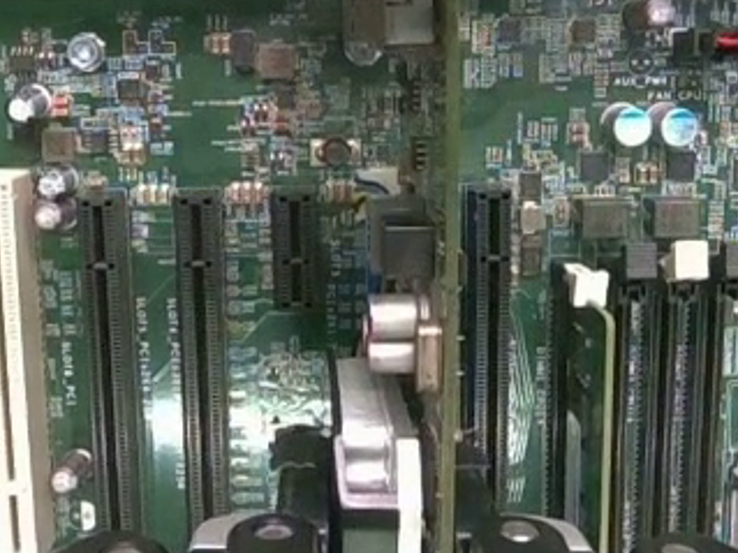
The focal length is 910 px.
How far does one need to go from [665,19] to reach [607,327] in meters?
0.063

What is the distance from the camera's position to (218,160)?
193 mm

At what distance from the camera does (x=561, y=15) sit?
0.190 m

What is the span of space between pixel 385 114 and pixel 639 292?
65 millimetres

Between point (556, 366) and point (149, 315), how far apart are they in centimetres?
9.0

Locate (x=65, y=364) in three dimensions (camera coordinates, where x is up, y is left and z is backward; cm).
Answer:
(-1.9, 6.7, -20.2)

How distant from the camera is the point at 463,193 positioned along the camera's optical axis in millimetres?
195

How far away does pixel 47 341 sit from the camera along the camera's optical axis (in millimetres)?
200

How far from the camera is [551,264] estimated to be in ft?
0.664

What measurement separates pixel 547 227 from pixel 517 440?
0.049 metres

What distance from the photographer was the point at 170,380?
0.204m

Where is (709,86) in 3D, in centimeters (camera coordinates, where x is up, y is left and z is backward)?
(4.1, -7.3, -19.5)

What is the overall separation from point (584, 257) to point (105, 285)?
104 mm

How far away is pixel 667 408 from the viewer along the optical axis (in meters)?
0.210

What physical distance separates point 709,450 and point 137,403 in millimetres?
128

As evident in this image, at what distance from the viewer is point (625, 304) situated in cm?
20.1

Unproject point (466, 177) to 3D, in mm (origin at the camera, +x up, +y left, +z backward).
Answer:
(22, -21, -197)

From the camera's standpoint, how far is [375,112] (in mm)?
193
